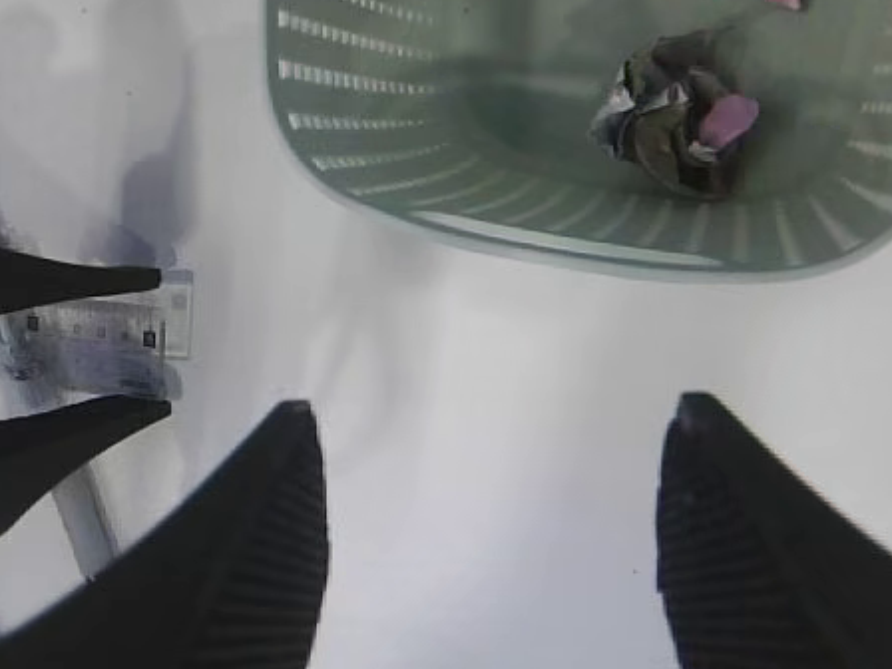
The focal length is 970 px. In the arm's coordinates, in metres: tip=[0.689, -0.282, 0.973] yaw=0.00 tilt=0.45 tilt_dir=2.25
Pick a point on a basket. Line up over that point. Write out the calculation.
Basket: at (460, 2)
Spot straight below the gripper: (644, 256)
Offset right in the picture ≈ -0.057 m
Offset up in the picture ≈ 0.077 m
Picture right, in the arm's axes = (cos(yaw), sin(yaw)) = (cos(0.00), sin(0.00)) = (1.000, 0.000)
Picture up, in the arm's axes = (-sin(yaw), cos(yaw)) = (0.000, 1.000)
Move = offset right × picture right + offset up × picture up = -0.057 × (1.000, 0.000) + 0.077 × (0.000, 1.000) = (-0.057, 0.077) m
New position = tip + move = (0.689, -0.282) + (-0.057, 0.077) = (0.632, -0.205) m
Length of the move = √((-0.057)² + 0.077²) = 0.096 m
Lined up to begin with (within 0.02 m)? 0.096 ≥ 0.02, so no
